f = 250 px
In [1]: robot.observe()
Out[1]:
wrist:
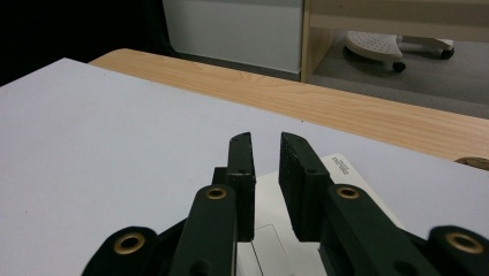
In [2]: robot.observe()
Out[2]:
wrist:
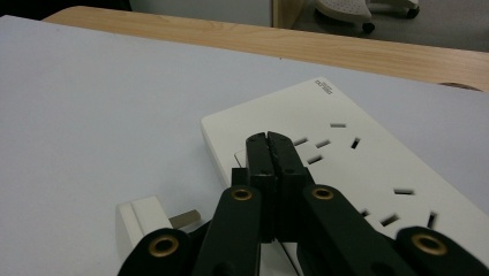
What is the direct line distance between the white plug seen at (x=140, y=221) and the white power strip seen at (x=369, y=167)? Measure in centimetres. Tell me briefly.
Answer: About 9.7cm apart.
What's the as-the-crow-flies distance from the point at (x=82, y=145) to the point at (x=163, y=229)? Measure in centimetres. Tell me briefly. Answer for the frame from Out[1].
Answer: Estimated: 13.6cm.
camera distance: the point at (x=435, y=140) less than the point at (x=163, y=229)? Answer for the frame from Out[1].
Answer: No.
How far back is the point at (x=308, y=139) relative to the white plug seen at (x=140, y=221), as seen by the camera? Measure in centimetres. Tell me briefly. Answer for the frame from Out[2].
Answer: Estimated 4.6cm.
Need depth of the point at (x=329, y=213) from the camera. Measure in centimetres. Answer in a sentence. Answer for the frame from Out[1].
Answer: I'd say 7.0cm.
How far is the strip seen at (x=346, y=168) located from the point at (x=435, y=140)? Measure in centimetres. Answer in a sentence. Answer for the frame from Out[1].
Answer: I'd say 13.5cm.
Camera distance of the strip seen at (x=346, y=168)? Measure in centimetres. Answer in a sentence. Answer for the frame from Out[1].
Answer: It's roughly 15.7cm from the lens.
